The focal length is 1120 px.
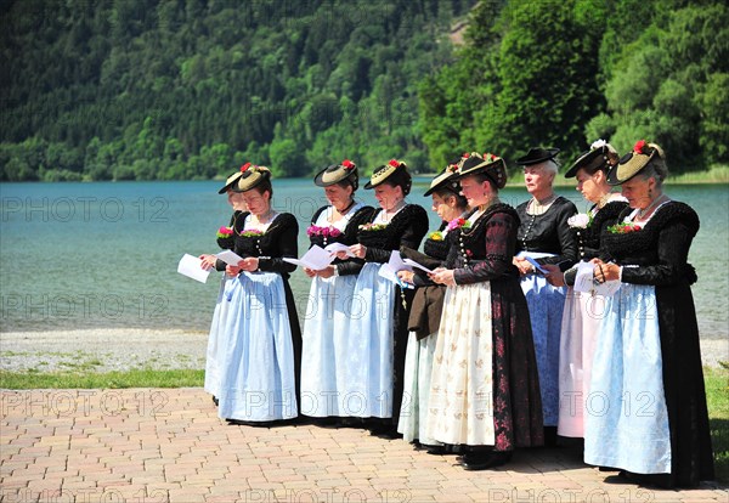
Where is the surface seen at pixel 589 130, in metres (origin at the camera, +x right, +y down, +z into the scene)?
(11.53, -6.18, 57.47)

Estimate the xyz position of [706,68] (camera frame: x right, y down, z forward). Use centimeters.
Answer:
(1684, -900, 5531)

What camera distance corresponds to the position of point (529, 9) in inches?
2453

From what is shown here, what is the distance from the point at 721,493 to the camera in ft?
21.9

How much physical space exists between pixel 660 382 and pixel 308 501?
88.9 inches

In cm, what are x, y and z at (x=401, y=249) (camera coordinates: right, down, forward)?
(28, -1, 837)

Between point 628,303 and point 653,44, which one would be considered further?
point 653,44

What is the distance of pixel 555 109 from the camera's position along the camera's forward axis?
61625 mm

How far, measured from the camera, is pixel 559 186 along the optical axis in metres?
51.2

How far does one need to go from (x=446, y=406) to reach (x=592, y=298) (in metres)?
1.22

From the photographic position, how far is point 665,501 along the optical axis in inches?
259

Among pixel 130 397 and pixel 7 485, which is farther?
pixel 130 397

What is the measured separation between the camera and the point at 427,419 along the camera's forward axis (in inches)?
308

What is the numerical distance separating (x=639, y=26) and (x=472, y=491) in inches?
2425

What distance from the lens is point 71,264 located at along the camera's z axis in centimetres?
3559

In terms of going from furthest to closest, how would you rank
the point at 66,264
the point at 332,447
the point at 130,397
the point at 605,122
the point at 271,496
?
the point at 605,122 > the point at 66,264 > the point at 130,397 > the point at 332,447 > the point at 271,496

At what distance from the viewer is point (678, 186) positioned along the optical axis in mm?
52656

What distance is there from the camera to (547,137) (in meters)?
62.8

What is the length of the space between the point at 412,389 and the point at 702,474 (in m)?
2.18

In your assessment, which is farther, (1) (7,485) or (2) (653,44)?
(2) (653,44)

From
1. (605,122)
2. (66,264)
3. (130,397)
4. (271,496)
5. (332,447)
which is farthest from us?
(605,122)

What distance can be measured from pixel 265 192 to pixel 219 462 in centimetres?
253

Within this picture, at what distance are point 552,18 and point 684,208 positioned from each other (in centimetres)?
5796
